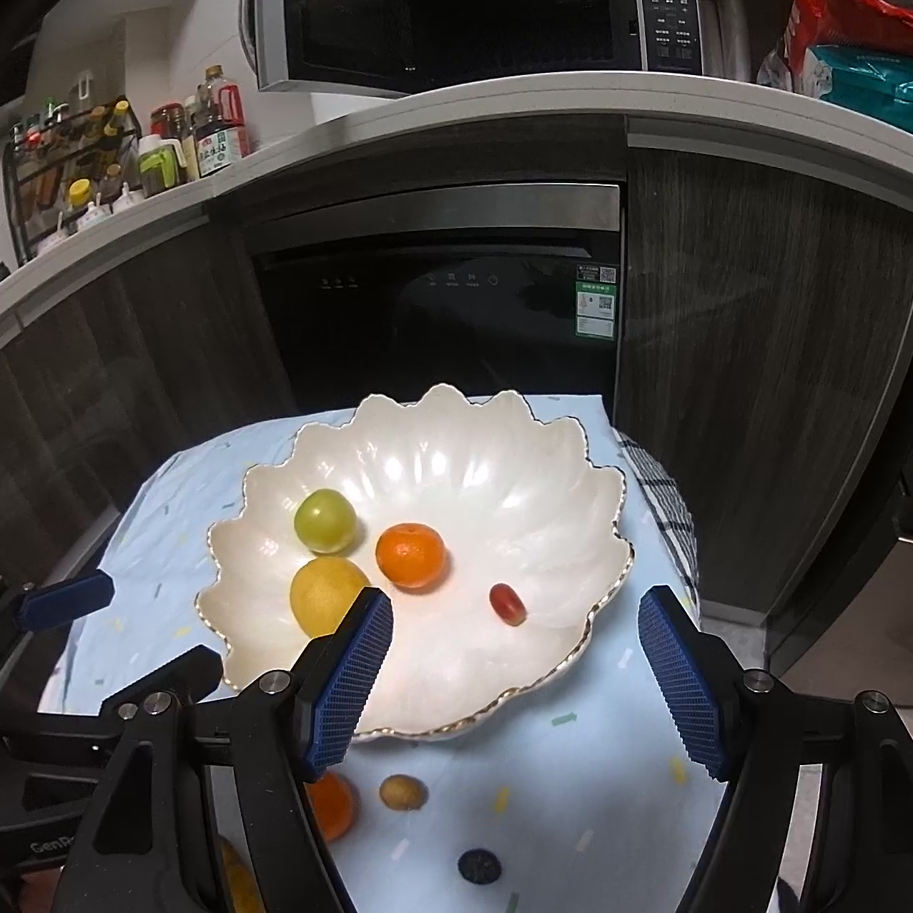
Input: A tool is carried from the small oblong red fruit near (506, 601) straight over to the green fruit near (323, 520). Does it head left or right in the picture?
a. right
b. left
Output: b
Input: If you flipped this picture across its horizontal axis, on which side of the small oblong red fruit near (506, 601) would the green fruit near (323, 520) be: right or left?
a. right
b. left
Output: b
